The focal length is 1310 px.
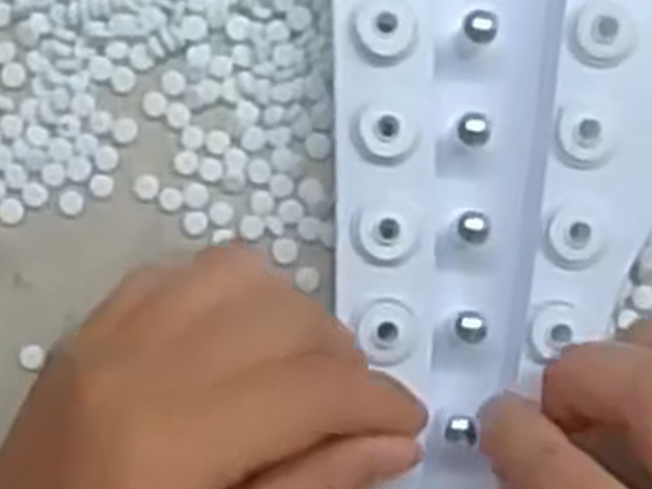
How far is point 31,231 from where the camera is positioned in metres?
0.39

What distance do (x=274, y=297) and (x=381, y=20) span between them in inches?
3.24

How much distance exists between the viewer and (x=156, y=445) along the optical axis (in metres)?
0.30

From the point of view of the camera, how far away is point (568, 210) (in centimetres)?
35.9

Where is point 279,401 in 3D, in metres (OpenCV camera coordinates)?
(-0.011, 0.037, 0.311)

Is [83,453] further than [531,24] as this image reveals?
No

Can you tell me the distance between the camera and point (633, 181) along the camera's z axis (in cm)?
36.2

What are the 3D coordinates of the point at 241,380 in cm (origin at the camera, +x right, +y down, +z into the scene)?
(-2.0, 3.2, 30.9)

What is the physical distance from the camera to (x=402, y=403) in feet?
1.11

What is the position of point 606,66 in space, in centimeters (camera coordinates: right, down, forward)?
(7.6, -4.8, 35.7)

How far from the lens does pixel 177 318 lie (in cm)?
31.3

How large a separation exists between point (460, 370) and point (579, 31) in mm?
99

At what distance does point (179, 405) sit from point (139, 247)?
9.5 cm

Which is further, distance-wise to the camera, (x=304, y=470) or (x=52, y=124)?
(x=52, y=124)

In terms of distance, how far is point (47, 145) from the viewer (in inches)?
15.19

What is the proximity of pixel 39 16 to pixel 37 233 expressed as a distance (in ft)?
0.21

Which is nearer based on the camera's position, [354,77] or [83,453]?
[83,453]

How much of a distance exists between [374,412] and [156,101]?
119 millimetres

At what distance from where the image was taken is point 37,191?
386 millimetres

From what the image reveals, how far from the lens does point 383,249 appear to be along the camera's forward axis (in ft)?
1.16

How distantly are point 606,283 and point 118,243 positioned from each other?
0.463 feet
